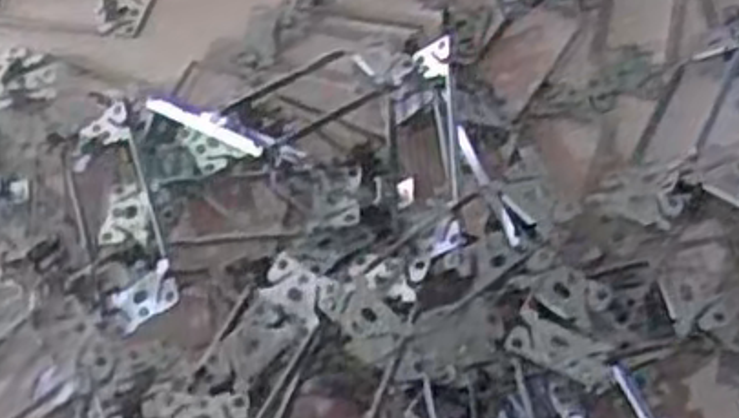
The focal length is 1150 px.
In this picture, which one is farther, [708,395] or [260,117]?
[260,117]

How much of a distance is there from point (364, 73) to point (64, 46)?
16.0cm

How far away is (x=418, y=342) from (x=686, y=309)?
10.2 centimetres

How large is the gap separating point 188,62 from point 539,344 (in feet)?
0.808

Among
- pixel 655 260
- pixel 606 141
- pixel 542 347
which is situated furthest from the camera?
pixel 606 141

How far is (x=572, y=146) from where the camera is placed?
0.508 meters

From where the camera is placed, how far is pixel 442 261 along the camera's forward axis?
451 millimetres

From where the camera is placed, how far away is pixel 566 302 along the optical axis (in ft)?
1.402

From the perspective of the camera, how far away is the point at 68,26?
586mm

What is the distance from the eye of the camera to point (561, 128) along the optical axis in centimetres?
51.6

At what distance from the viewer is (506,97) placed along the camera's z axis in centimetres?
52.0

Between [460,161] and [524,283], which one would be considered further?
[460,161]

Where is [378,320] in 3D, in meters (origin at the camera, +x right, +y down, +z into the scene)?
(0.003, 0.041, 0.426)

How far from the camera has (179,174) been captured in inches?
19.99

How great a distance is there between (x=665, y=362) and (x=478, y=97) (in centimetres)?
14.5

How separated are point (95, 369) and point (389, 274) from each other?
0.117 metres

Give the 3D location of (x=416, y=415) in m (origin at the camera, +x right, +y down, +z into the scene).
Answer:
(0.016, 0.071, 0.400)

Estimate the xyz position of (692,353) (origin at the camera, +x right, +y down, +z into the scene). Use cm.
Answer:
(12.4, 5.5, 44.1)

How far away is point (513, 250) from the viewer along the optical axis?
1.469ft

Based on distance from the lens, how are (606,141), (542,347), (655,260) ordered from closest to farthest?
(542,347)
(655,260)
(606,141)

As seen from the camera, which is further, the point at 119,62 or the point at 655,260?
the point at 119,62

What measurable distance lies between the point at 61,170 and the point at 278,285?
0.136m

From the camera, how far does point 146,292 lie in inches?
18.00
